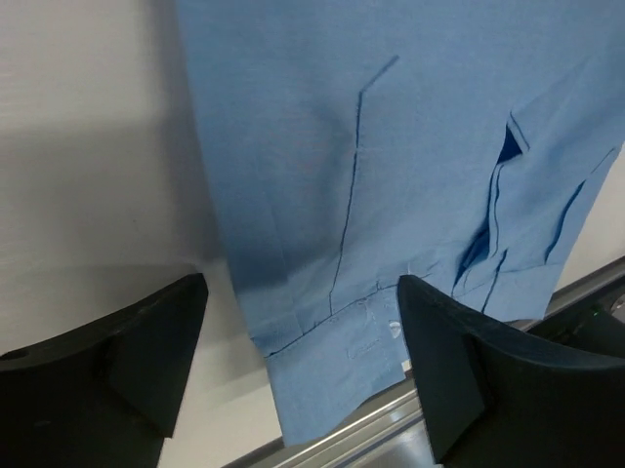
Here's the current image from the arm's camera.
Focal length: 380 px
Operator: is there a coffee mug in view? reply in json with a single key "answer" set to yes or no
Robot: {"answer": "no"}
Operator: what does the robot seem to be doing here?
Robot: it seems to be handling a piece of clothing, maybe to fold or flatten it.
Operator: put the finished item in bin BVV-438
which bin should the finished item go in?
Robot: bin BVV-438
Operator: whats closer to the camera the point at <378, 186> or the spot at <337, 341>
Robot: The point at <378, 186>
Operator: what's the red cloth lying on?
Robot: the cloth is blue, on a pale surface
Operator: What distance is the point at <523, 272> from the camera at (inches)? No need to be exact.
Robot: 11 inches
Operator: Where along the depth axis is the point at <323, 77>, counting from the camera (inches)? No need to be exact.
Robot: 5 inches
